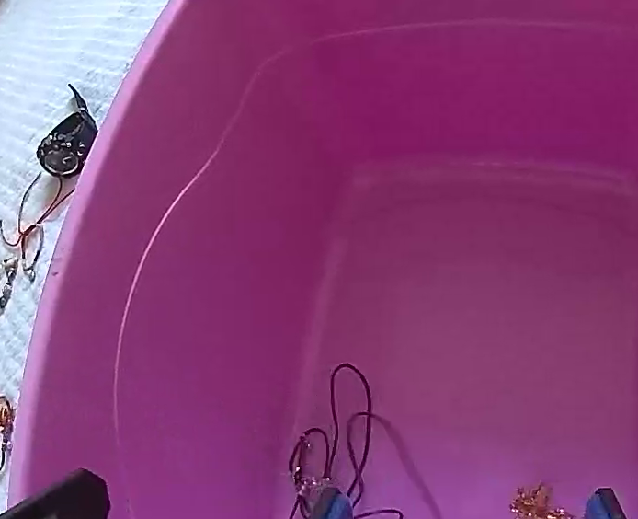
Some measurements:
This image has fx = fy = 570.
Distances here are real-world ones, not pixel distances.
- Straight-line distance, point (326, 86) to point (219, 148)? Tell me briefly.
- Point (326, 86) and point (219, 148) sit about 7.7 cm from each other.
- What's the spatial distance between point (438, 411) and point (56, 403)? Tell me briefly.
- The Euclidean distance from point (438, 411) to point (56, 403) measures 20.6 cm.
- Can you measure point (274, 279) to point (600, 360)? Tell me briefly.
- The distance separating point (274, 279) and point (600, 360) is roughly 19.2 cm.
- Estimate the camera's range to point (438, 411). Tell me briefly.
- Point (438, 411) is at a depth of 30.8 cm.
